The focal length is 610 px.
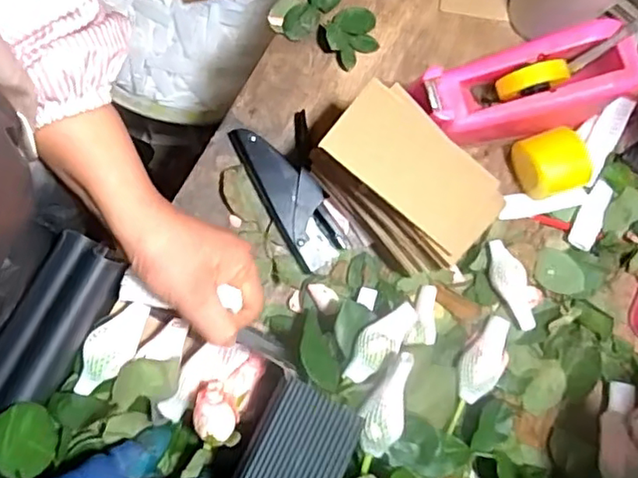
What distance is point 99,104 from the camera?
390 millimetres

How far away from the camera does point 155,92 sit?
40.56 inches

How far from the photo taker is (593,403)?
60.3cm

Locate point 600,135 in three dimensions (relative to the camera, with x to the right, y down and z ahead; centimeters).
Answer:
(26.5, -10.2, 60.0)

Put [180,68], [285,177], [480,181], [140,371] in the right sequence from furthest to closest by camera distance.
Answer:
[180,68] → [285,177] → [480,181] → [140,371]

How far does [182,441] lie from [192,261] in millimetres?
160

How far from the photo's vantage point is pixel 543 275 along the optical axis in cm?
61.0

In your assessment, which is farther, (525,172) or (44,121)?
(525,172)

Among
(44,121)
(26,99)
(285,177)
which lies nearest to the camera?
(26,99)

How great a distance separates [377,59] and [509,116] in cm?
14.4

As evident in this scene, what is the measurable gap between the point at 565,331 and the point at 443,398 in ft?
0.45

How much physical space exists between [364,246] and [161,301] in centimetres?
23.6

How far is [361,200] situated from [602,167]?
0.832ft

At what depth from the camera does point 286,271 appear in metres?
0.59

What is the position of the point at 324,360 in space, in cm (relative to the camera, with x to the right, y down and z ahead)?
(0.3, 9.4, 50.7)

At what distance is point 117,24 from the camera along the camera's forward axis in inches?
15.41

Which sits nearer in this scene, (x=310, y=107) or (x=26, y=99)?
(x=26, y=99)

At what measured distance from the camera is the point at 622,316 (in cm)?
62.4

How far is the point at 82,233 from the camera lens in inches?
17.77

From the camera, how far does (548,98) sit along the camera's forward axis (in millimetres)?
542

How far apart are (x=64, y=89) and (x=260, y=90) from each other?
26.5cm

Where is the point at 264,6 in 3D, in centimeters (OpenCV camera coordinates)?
(-9.9, -43.0, 106.6)

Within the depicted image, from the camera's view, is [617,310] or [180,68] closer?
[617,310]
